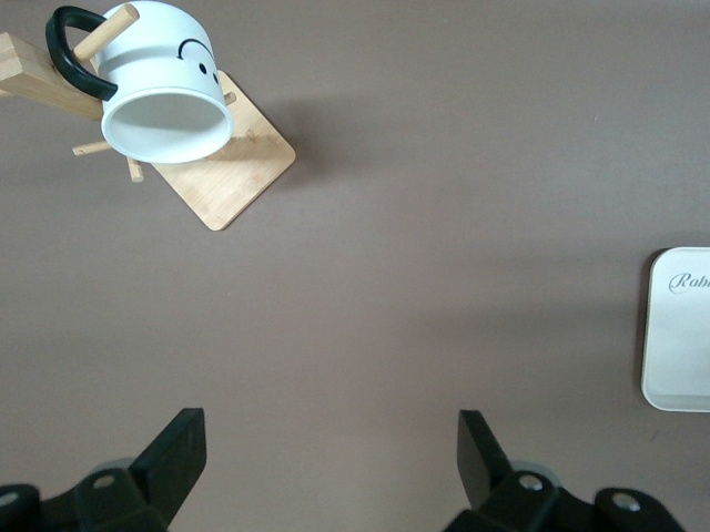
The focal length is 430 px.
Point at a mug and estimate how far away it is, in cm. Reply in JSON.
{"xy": [166, 113], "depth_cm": 35.1}
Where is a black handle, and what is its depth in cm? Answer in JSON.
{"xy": [74, 17], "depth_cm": 29.6}
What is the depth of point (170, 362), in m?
0.633
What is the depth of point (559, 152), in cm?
55.9
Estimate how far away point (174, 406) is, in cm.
64.0
